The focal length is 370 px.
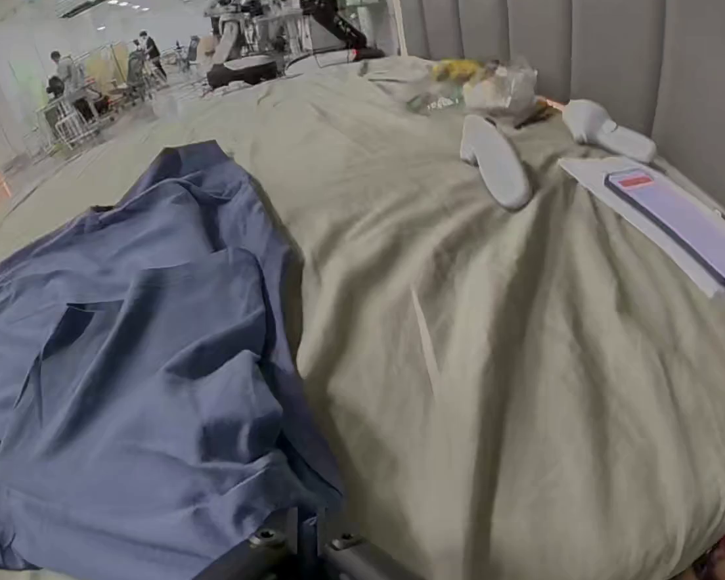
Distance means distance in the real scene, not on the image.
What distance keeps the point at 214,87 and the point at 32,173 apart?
9.566 feet

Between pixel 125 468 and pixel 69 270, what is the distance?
0.888 ft

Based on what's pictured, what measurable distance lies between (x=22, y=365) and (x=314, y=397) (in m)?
0.26

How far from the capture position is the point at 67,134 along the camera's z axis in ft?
12.72

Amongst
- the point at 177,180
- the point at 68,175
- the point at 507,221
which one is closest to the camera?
the point at 507,221

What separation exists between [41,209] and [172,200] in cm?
46.7

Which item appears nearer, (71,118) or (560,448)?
(560,448)

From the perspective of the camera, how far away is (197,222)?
11.73 inches

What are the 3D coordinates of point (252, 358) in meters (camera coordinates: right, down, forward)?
(-0.051, 0.032, 0.167)

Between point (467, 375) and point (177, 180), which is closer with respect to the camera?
point (467, 375)

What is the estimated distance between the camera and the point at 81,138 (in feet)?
12.76

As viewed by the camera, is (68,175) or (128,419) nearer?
(128,419)

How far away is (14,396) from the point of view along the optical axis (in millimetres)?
193

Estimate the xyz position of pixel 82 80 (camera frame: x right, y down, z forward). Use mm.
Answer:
(-4196, -3624, 4254)

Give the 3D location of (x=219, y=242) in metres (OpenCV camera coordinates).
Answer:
(-0.116, -0.042, 0.291)

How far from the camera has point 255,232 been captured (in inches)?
11.21

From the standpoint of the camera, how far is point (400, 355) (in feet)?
0.64

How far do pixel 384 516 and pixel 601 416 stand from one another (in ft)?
0.39

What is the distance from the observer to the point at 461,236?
272mm

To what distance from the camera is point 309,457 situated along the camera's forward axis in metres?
0.15

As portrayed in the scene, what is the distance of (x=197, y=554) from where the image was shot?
0.11m

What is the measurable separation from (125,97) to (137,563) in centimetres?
710.6

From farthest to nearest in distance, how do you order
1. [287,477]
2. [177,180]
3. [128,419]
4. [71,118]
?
[71,118], [177,180], [128,419], [287,477]
